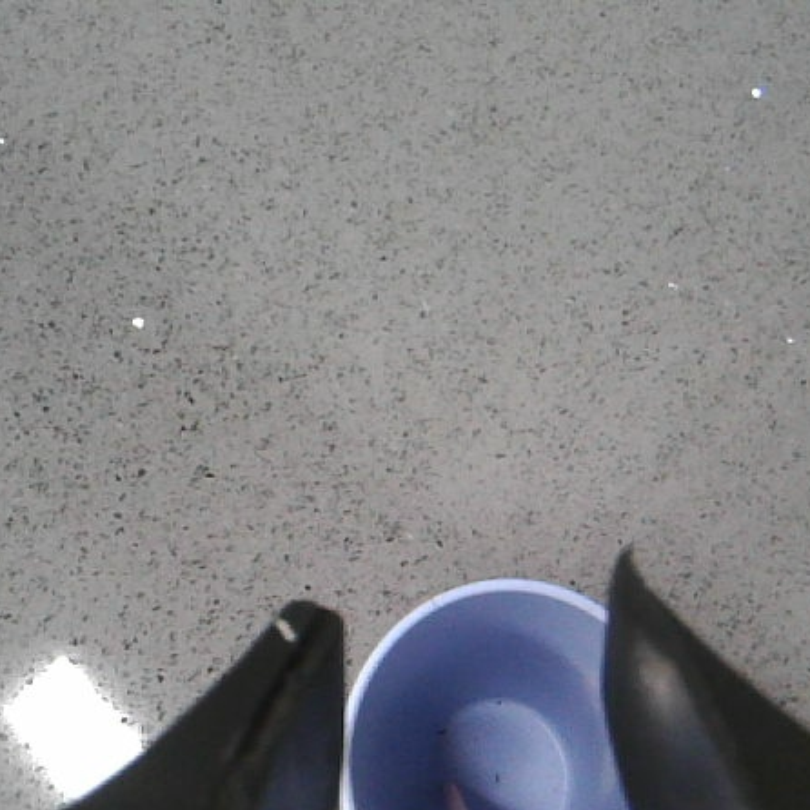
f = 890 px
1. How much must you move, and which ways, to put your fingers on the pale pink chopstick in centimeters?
left 0.3, down 14.2, forward 12.4
